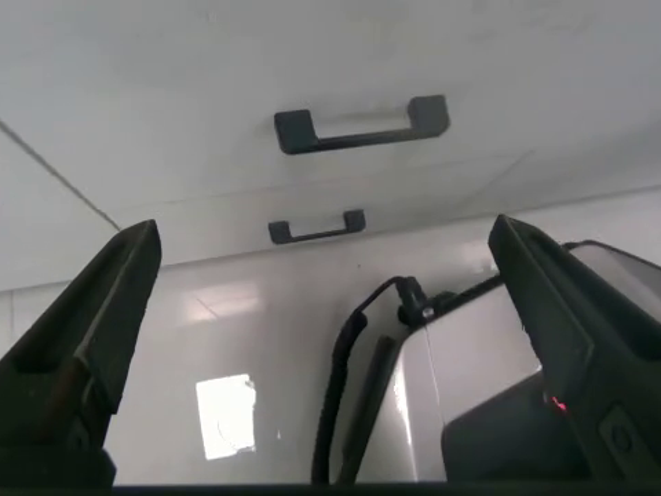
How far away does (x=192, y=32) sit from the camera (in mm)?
200

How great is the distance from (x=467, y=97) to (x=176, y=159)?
21.1 centimetres

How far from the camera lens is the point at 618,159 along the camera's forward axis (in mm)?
548

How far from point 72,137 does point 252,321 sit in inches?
18.85

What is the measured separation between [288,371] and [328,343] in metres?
0.08

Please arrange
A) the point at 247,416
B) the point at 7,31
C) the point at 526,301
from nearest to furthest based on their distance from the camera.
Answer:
the point at 526,301 → the point at 7,31 → the point at 247,416

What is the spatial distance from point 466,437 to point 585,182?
388 mm

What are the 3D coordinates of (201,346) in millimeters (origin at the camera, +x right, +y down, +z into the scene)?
(-200, 153, 678)

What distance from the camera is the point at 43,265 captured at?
1.546ft

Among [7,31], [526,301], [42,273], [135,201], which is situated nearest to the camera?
[526,301]

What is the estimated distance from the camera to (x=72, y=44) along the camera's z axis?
0.19 metres

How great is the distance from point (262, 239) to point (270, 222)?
2.67 inches

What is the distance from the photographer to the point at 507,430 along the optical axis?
44.3 cm

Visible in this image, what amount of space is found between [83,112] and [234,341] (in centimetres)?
50.3

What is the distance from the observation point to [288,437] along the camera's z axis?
26.46 inches

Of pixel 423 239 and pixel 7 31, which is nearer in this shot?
pixel 7 31

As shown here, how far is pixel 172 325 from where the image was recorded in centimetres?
67.7

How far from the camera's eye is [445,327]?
1.487ft

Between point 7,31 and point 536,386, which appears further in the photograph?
point 536,386

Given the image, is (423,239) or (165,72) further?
(423,239)

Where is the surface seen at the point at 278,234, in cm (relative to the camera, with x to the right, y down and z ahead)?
(-6.1, -1.5, 52.3)

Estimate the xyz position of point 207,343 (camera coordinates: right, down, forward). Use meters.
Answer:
(-0.192, 0.149, 0.680)

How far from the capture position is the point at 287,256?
72.0 centimetres
